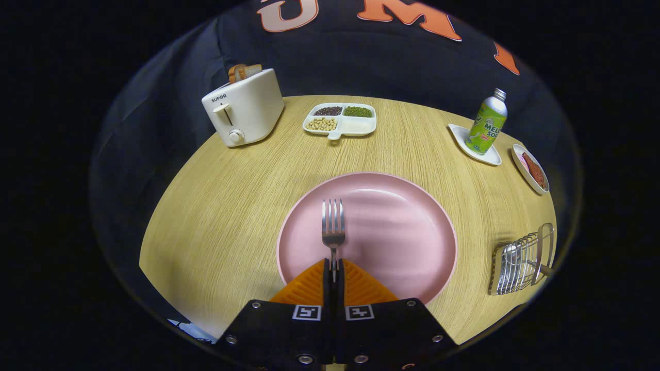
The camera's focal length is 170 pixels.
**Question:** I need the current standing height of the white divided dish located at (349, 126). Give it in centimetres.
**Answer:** 2.2 cm.

